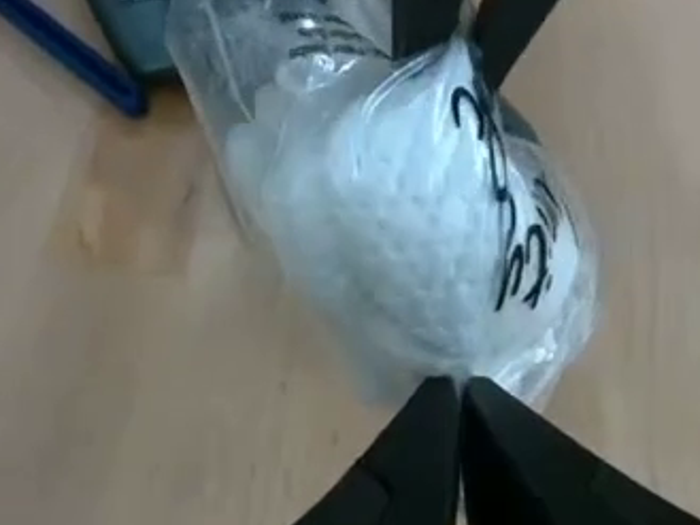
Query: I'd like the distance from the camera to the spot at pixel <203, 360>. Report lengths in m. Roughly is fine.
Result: approximately 0.20 meters
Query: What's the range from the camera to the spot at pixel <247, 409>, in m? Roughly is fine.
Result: approximately 0.19 meters
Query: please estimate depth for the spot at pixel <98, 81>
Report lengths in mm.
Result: approximately 247 millimeters
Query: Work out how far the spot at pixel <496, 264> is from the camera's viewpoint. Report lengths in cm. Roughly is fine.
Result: approximately 12 centimeters
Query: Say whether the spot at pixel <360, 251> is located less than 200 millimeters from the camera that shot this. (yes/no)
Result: yes
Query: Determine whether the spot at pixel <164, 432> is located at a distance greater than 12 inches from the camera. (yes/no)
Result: no
